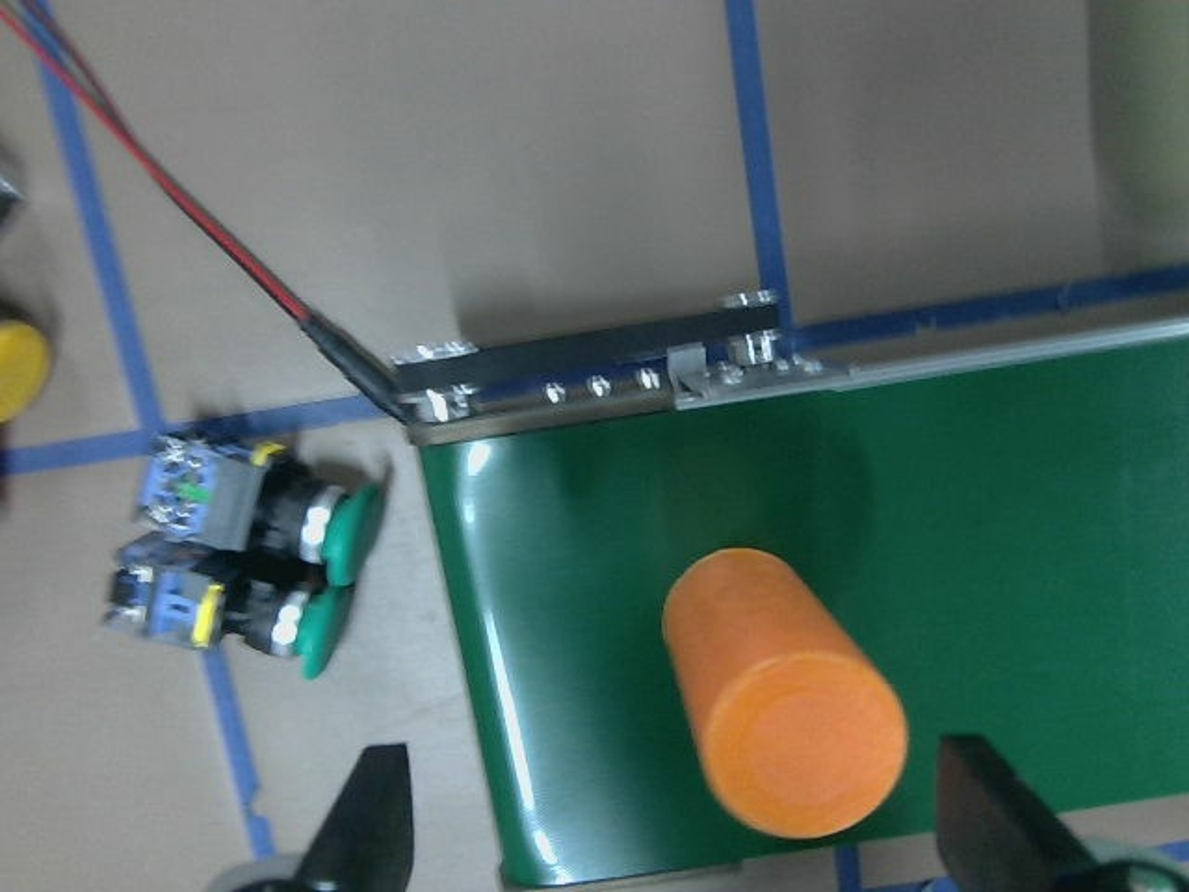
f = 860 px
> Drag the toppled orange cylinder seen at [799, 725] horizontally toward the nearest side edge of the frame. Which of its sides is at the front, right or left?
Right.
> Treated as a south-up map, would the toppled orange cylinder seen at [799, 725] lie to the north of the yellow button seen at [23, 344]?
Yes.
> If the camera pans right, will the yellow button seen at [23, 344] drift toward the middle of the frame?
No.
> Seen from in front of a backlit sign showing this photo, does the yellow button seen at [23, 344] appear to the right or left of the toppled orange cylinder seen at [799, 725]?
Left.
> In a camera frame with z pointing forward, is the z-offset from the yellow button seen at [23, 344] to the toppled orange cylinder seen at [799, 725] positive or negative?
Negative.
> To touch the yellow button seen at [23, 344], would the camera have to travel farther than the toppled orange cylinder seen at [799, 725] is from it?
Yes.
